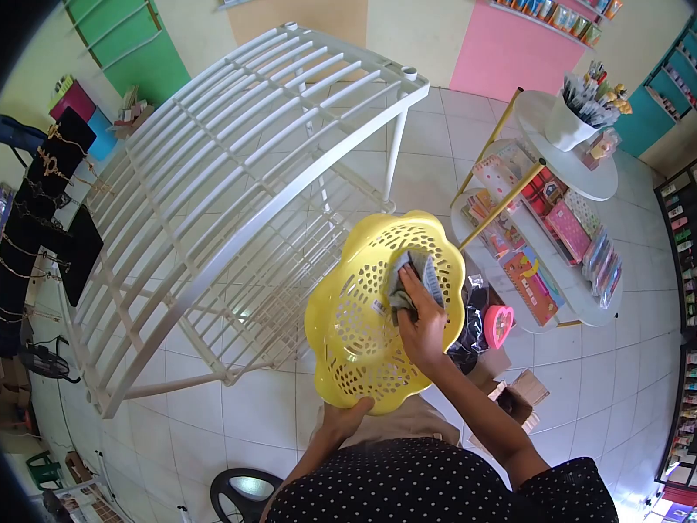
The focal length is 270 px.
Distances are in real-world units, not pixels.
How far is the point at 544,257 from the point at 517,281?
0.990ft

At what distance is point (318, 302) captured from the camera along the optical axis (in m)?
0.237

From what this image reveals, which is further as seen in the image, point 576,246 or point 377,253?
point 576,246

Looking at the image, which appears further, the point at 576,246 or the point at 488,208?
the point at 488,208

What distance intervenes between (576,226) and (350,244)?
0.601 meters

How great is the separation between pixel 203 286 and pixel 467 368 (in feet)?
2.327

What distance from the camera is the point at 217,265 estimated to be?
42.1cm

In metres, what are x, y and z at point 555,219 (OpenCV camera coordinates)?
(0.477, -0.105, 0.482)

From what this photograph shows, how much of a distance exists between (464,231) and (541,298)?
0.373m

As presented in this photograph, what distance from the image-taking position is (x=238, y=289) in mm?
418

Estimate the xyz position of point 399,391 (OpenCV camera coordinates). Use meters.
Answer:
(0.070, 0.184, 0.342)

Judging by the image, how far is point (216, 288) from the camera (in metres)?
0.413

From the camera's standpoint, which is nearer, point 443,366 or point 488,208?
point 443,366

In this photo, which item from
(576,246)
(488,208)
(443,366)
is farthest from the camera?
(488,208)

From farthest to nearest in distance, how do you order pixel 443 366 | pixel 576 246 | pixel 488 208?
1. pixel 488 208
2. pixel 576 246
3. pixel 443 366

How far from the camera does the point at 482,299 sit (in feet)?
2.264

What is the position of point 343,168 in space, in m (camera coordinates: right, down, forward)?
(-0.011, -0.164, 0.456)

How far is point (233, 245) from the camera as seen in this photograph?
42.9cm

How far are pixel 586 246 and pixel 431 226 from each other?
497mm

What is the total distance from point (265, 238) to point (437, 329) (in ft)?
1.001

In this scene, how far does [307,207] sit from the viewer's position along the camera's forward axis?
1.473 feet

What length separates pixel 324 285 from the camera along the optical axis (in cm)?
24.0

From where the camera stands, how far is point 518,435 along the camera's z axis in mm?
243
